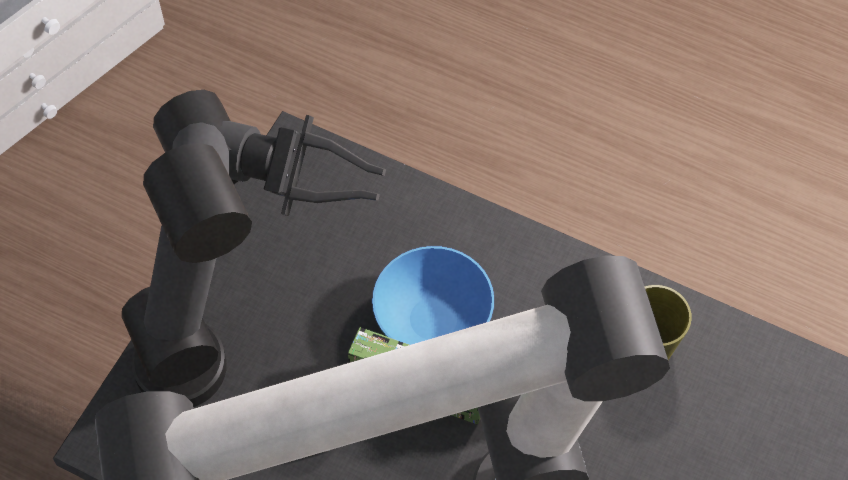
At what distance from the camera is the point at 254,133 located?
6.976 ft

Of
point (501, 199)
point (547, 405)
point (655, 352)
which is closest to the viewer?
point (655, 352)

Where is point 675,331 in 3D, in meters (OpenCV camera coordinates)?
(0.342, 0.124, 2.227)

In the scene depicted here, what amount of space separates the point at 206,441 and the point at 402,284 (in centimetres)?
59.4

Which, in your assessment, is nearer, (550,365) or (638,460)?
(550,365)

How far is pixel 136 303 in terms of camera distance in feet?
6.99

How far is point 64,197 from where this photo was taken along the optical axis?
10.258 ft

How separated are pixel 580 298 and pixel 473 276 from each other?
22.45 inches

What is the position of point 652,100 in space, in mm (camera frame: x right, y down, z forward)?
(449, -274, 3220)

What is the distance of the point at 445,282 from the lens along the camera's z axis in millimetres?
2294

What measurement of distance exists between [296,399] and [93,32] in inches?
62.33

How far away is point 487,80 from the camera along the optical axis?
10.652 ft

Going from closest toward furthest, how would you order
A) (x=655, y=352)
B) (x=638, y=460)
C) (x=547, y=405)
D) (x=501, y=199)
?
(x=655, y=352) < (x=547, y=405) < (x=638, y=460) < (x=501, y=199)

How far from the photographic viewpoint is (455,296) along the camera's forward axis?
90.18 inches

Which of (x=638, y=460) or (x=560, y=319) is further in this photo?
(x=638, y=460)

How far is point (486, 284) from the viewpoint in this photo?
224.8cm

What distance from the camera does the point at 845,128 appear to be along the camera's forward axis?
3.18 metres

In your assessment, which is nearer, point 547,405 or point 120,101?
point 547,405

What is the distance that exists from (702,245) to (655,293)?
0.89 meters

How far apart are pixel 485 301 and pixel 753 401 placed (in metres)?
0.39

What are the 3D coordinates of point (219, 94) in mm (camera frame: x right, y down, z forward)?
(-404, -287, 3237)

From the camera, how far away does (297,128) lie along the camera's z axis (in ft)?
7.99

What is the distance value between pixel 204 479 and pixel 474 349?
1.068ft
